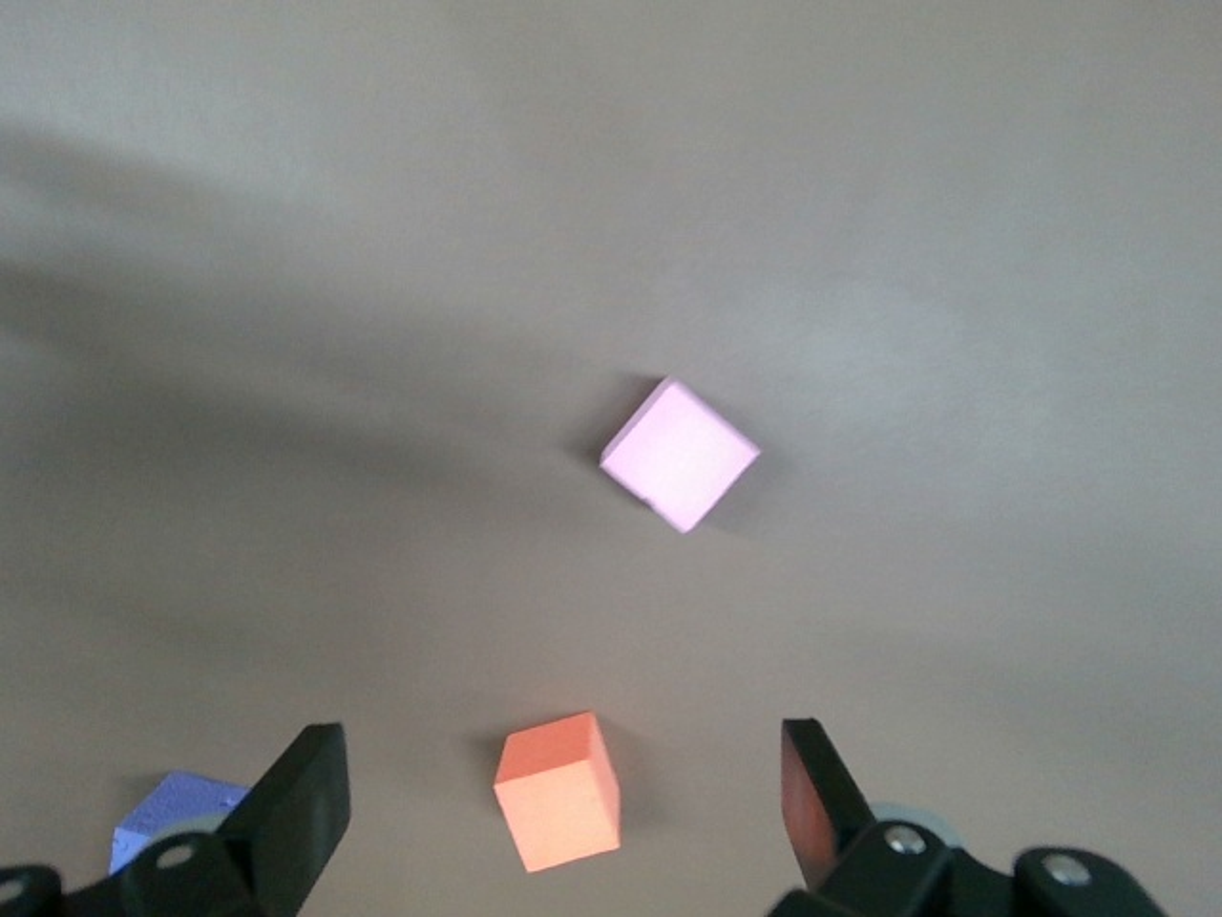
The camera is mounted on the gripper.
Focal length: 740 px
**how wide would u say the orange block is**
3.0 inches

